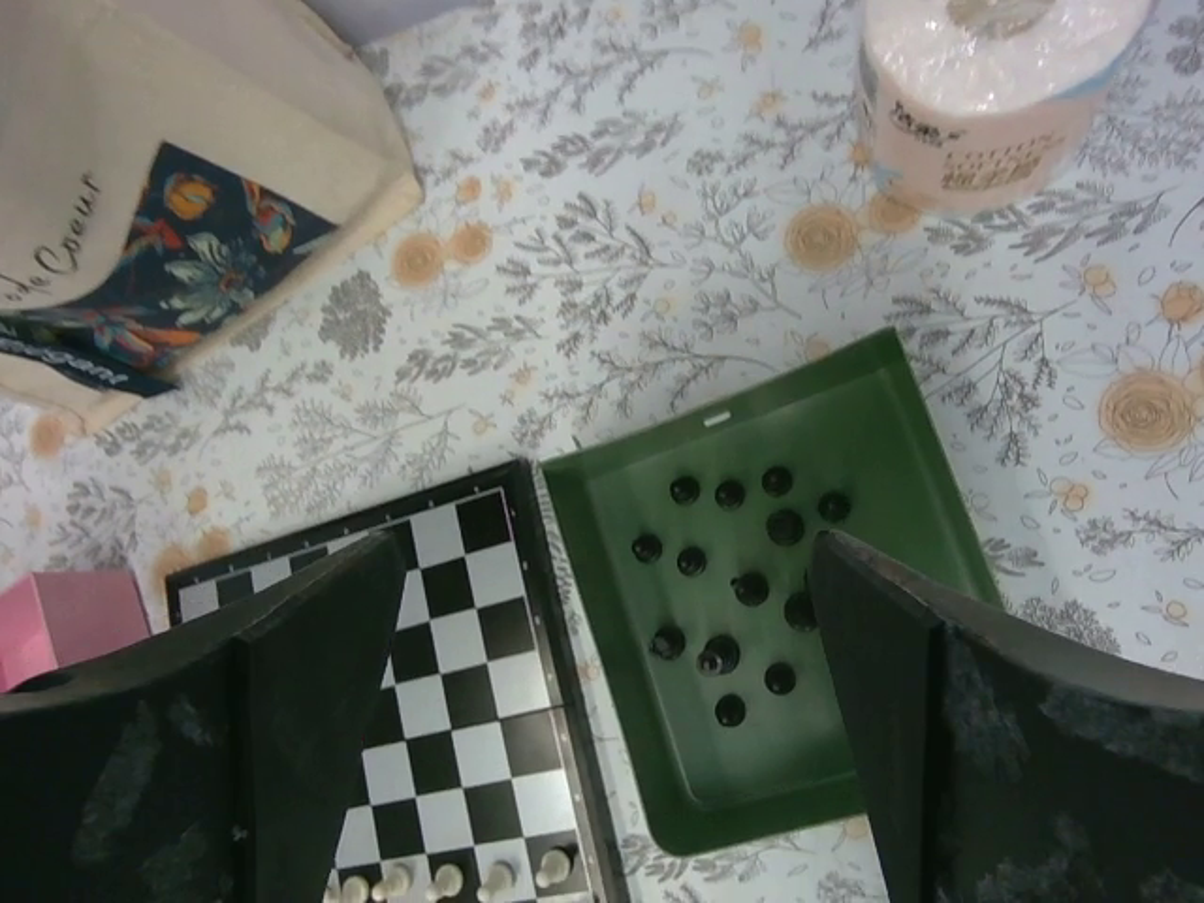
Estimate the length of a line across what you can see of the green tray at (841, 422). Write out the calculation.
Actual span ≈ 20.3 cm
Edges: (705, 408), (861, 806)
Apparent span = √((861 - 705)² + (806 - 408)²) = 427 px
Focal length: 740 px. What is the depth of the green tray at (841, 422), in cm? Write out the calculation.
Distance from the camera = focal length × actual span / apparent span = 740 × 20.3 / 427 = 35.2 cm
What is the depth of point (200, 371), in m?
0.55
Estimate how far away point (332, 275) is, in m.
0.52
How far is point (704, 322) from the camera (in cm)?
42.4
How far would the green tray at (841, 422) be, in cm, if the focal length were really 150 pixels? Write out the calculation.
Distance from the camera = focal length × actual span / apparent span = 150 × 20.3 / 427 = 7.1 cm
